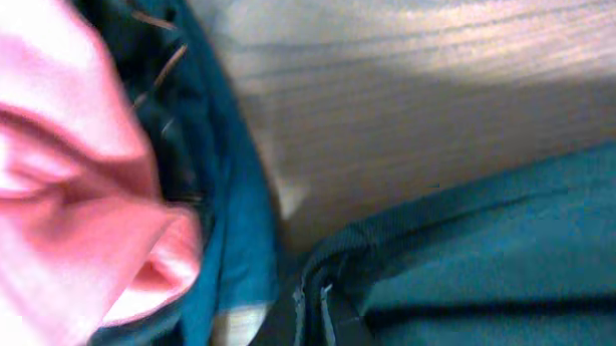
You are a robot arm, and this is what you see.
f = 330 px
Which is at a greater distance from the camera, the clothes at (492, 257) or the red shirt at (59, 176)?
The clothes is more distant.
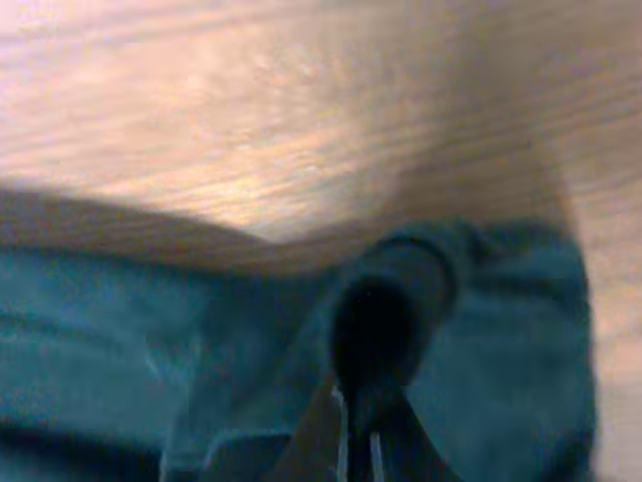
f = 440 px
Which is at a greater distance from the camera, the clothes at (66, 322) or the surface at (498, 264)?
The clothes at (66, 322) is more distant.
